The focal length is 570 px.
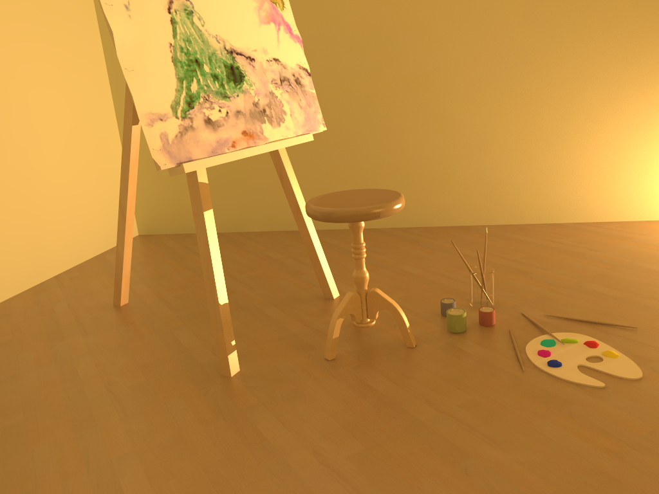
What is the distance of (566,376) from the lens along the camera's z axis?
1762mm

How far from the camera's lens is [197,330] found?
2392 mm

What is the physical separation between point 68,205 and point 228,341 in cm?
205

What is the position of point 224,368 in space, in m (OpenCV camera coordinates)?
(-0.37, 0.42, 1.98)

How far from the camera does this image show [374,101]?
3.51 metres

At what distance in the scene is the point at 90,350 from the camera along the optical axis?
2297 mm

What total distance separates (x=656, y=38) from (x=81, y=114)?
339 centimetres

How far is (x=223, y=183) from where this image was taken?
391 cm

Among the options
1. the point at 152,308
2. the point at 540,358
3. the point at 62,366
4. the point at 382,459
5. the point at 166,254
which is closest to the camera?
the point at 382,459

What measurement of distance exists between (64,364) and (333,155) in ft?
6.83

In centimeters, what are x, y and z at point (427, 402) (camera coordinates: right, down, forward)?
(29, 47, 170)

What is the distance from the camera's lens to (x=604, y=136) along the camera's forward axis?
325 cm

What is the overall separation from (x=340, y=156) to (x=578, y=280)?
1696 mm

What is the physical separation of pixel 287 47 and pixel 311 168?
1.35 meters

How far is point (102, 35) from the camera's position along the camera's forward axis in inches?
150

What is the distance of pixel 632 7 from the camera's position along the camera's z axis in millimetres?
3038

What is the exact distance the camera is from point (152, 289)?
9.70ft

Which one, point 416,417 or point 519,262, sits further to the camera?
point 519,262

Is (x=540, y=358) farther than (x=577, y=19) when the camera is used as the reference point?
No

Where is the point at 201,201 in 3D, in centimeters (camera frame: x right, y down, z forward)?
(-44, -15, 195)

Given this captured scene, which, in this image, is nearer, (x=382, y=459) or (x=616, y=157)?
(x=382, y=459)

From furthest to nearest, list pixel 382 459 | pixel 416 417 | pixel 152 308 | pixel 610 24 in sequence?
pixel 610 24 > pixel 152 308 > pixel 416 417 > pixel 382 459

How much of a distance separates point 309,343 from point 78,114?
94.5 inches
